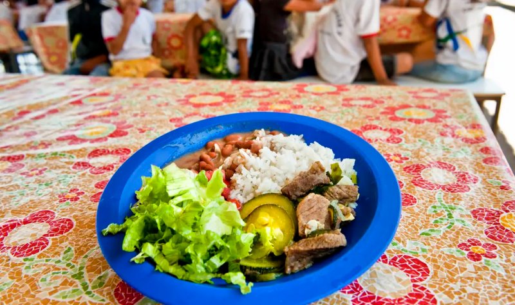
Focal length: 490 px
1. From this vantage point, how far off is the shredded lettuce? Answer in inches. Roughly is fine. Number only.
12
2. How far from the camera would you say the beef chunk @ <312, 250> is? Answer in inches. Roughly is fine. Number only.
12
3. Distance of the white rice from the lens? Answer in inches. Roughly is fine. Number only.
16
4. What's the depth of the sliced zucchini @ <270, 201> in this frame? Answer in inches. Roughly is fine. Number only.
14
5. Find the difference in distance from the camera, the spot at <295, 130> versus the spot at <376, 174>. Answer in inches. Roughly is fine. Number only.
4
